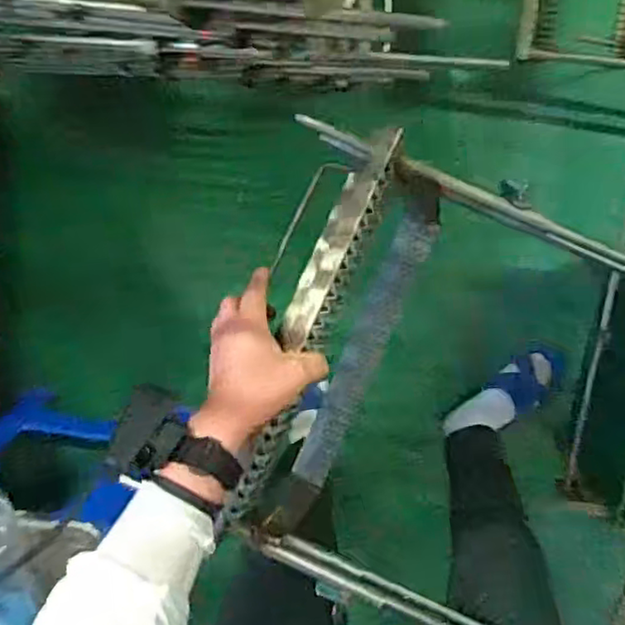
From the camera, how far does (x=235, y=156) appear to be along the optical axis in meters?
1.17

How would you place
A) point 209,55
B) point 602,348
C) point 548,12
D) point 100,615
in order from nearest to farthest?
point 100,615, point 209,55, point 602,348, point 548,12

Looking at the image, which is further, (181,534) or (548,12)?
(548,12)

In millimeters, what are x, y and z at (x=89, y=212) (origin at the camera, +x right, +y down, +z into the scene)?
(-389, -181, 1237)

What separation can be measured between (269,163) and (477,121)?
1.265 ft

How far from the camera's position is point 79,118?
118.6cm

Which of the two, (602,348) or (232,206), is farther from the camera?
(232,206)

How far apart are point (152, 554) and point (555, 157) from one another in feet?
3.17

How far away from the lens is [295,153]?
3.788ft

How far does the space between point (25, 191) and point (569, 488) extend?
3.568ft

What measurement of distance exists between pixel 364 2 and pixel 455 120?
291 millimetres

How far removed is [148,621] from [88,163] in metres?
0.96

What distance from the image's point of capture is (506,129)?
44.82 inches

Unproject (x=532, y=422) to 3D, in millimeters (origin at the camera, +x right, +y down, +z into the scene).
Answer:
(444, 221, 1240)

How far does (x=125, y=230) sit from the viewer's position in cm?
124.1

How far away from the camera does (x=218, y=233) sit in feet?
3.96

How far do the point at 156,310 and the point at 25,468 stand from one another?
34.7 centimetres

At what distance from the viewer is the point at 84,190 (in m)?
1.23

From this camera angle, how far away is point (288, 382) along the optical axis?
538 millimetres

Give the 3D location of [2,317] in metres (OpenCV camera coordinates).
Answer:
(-0.539, 0.008, 1.250)

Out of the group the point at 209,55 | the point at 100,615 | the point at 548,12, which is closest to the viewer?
the point at 100,615

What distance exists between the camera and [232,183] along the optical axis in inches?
46.55

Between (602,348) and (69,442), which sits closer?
(602,348)
